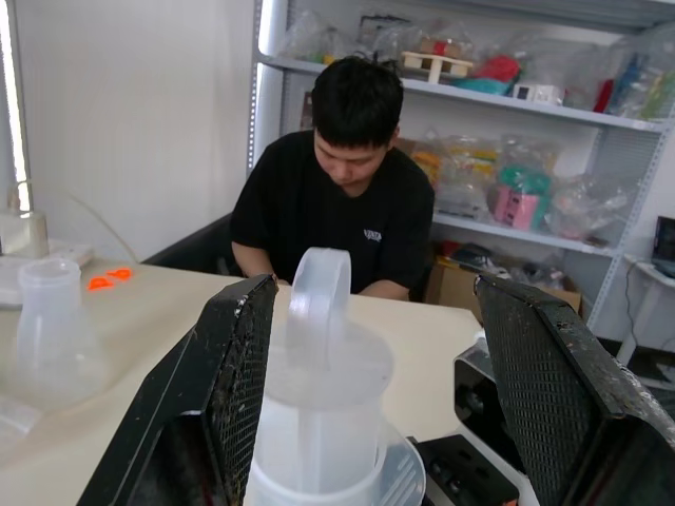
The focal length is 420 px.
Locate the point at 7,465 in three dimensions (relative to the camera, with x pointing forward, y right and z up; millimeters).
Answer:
(326, -263, -167)

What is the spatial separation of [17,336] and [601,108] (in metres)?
1.83

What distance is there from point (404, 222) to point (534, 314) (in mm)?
903

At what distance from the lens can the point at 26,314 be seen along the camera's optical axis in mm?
368

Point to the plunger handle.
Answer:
[320,347]

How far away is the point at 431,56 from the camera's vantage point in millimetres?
1467

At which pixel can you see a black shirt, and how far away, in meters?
[354,200], 0.951 meters

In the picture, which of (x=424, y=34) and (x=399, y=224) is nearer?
(x=399, y=224)

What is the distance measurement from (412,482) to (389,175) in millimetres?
831

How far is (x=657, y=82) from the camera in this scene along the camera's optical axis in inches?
55.66

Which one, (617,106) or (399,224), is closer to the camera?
(399,224)

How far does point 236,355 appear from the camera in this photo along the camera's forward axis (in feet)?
0.23

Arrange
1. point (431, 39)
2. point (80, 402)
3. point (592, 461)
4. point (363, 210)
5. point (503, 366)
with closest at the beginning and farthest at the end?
point (592, 461)
point (503, 366)
point (80, 402)
point (363, 210)
point (431, 39)

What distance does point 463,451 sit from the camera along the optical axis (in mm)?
181

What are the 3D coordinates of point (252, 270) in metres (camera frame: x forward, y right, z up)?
(0.984, -0.203, -0.033)

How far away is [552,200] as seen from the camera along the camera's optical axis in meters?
1.63

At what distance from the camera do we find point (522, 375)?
80 mm

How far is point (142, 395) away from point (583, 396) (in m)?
0.07

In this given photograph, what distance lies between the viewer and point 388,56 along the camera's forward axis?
151.2cm
